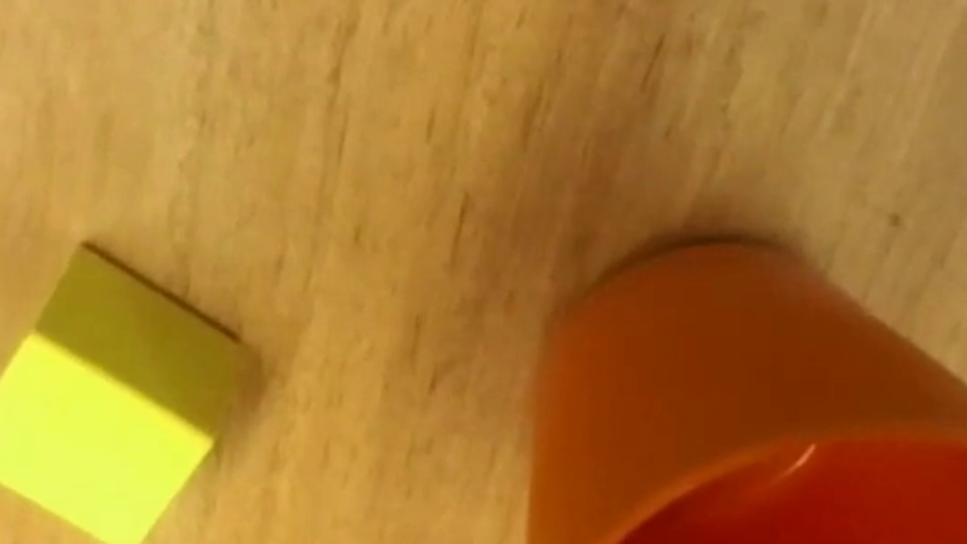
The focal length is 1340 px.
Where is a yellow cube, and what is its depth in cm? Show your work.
Location: (113, 395)
Opposite edges: (45, 509), (174, 300)
Apparent size = √((174 − 45)² + (509 − 300)²) = 246 px
Real size ≈ 4.1 cm
Distance from the camera = focal length × real size ÷ apparent size = 1340 × 4.1 ÷ 246 = 22.3 cm
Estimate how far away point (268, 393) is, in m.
0.241
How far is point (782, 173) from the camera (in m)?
0.217
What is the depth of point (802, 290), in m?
0.196
